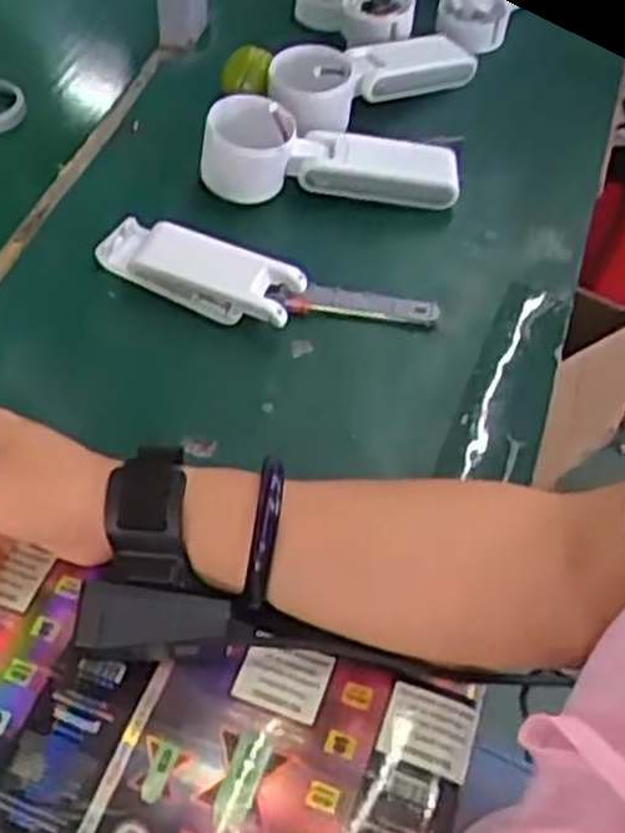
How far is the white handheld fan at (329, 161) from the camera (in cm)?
64.1
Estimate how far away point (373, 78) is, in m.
0.650
